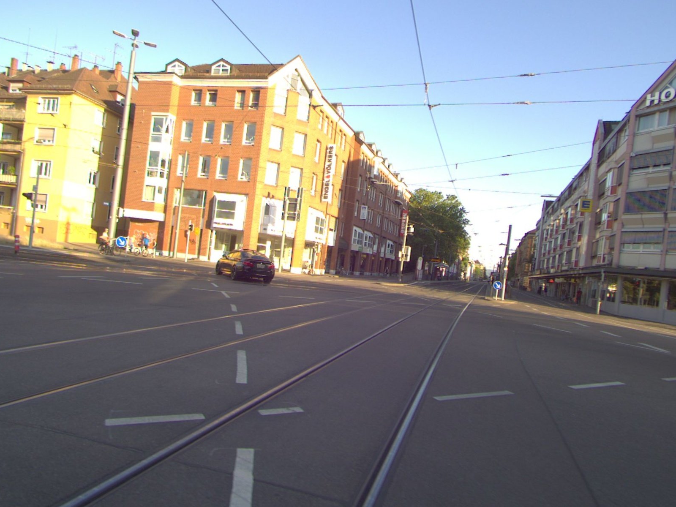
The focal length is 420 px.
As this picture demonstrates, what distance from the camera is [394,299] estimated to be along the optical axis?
64.8 feet

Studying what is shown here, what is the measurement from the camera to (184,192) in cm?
4256

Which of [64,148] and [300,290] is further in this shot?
[64,148]

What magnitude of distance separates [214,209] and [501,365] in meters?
36.4

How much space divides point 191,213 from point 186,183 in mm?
2842

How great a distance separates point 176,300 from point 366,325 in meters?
4.74

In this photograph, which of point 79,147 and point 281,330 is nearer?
point 281,330

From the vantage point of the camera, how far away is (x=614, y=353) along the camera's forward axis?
10348 millimetres

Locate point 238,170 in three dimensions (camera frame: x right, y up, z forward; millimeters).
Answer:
(-9324, 7434, 39323)

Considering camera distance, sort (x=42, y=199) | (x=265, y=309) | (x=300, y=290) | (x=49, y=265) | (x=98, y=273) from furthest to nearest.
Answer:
1. (x=42, y=199)
2. (x=300, y=290)
3. (x=49, y=265)
4. (x=98, y=273)
5. (x=265, y=309)

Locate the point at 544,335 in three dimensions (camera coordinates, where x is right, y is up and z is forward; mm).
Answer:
(6356, -2426, 12708)

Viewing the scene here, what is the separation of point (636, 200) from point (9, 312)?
39153 mm

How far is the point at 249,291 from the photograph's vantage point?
592 inches

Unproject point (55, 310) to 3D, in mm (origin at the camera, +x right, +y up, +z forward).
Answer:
(-4952, -971, 7320)

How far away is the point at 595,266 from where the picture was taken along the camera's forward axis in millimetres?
37271

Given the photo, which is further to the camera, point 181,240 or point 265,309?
point 181,240

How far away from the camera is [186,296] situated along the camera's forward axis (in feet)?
36.9

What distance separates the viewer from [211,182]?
4004 centimetres

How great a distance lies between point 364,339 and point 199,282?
9.68 meters

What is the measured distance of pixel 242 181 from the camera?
39264 millimetres

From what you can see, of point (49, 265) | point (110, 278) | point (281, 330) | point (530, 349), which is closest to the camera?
point (281, 330)

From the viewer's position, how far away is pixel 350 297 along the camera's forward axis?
18.2 meters

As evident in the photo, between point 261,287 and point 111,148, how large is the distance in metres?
40.2
